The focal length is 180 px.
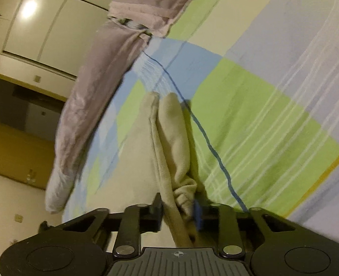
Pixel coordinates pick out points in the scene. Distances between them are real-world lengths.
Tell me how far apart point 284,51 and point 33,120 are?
395.8cm

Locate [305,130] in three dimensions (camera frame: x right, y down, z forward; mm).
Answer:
(82, -6, 88)

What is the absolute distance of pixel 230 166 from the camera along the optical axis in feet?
0.43

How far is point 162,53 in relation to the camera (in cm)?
38.6

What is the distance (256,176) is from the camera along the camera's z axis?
10.9 cm

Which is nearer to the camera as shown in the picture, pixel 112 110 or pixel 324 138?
pixel 324 138

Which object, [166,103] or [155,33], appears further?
[155,33]

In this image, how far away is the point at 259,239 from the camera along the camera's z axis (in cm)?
6.0

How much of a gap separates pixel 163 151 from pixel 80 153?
744 millimetres

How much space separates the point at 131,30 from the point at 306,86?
1.934 ft

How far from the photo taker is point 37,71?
1683mm

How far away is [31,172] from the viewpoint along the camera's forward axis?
173.1cm

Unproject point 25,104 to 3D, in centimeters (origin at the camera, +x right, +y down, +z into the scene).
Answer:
(-283.4, -71.5, 267.3)

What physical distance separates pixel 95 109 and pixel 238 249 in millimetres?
698

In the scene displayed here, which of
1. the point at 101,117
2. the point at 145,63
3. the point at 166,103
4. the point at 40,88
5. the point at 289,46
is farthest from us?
the point at 40,88

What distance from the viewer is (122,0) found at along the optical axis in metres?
0.51

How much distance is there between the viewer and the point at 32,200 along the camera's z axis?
1.57m
